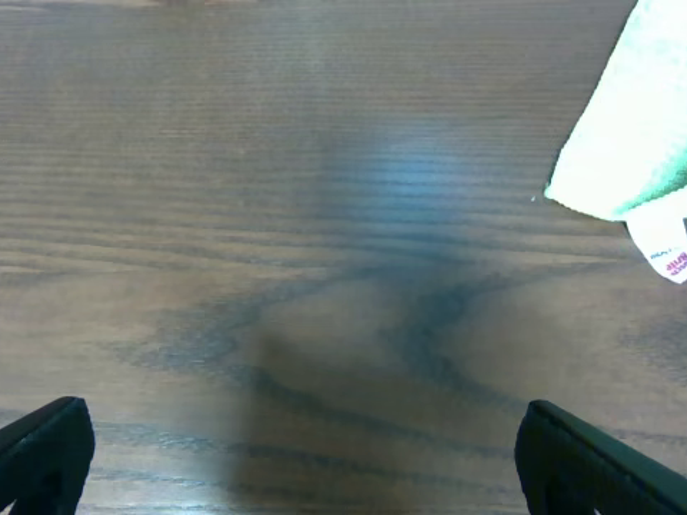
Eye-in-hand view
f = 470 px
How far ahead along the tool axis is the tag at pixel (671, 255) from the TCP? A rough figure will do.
Approx. 12 cm.
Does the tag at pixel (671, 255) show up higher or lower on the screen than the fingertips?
Higher.
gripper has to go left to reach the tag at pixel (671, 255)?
No.
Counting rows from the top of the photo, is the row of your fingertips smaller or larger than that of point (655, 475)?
Smaller.
